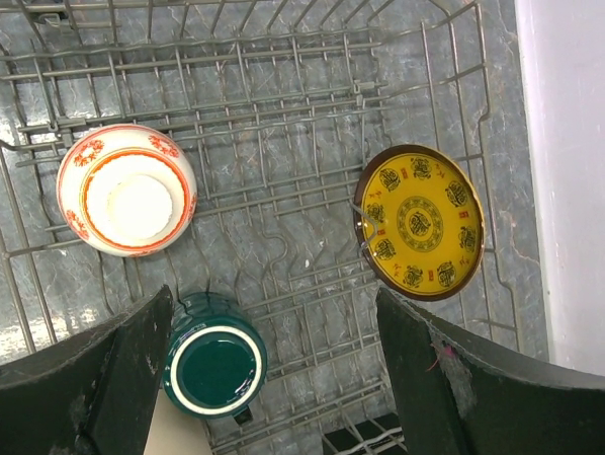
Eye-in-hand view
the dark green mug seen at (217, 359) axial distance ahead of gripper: 5 cm
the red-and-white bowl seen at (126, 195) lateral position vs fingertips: left: 11 cm
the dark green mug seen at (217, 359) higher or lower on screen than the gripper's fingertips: lower
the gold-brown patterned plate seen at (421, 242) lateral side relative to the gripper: right
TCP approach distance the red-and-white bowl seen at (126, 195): 13 cm
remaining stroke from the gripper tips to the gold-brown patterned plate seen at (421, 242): 17 cm
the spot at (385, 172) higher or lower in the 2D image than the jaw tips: higher
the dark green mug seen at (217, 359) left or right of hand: left
